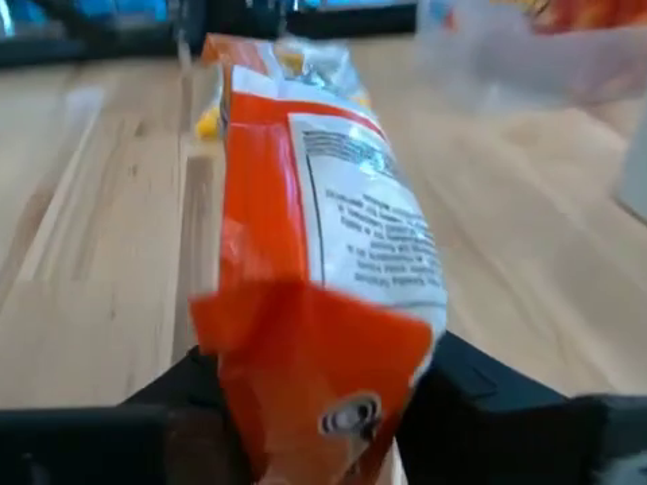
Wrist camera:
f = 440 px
**Question:** What distance lies between the red-orange packet seen at (313, 231) and the tips of the gripper?
(A) 10 centimetres (B) 5 centimetres
**Answer:** (B)

